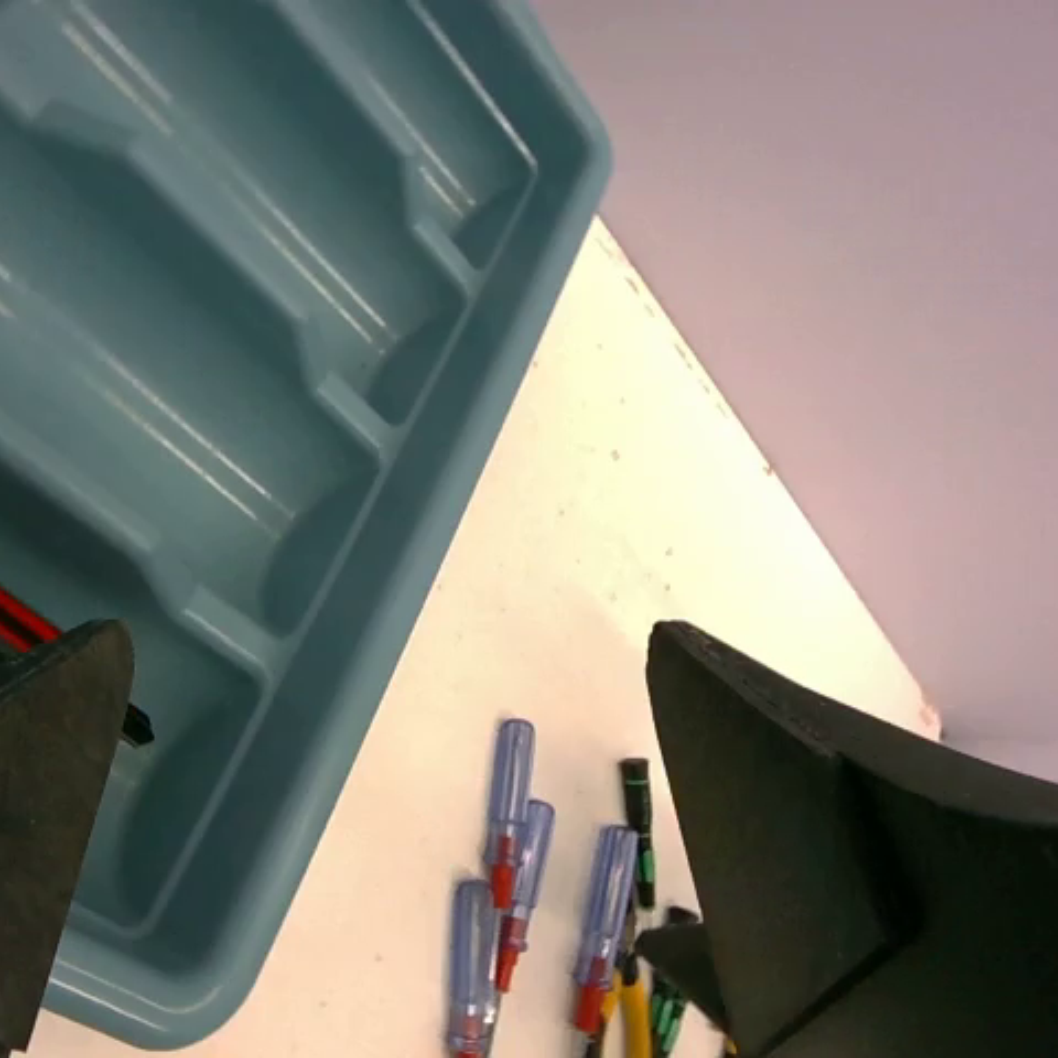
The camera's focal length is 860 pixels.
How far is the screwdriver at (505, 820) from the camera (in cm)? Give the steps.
True span ≈ 10.0 cm
Opposite edges: (495, 906), (518, 720)
Apparent span = √((518 − 495)² + (906 − 720)²) = 187 px
Distance from the camera = focal length × true span / apparent span = 860 × 10.0 / 187 = 46.0 cm
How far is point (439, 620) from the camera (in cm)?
47.7
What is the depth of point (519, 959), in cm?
48.3
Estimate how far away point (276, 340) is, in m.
0.357
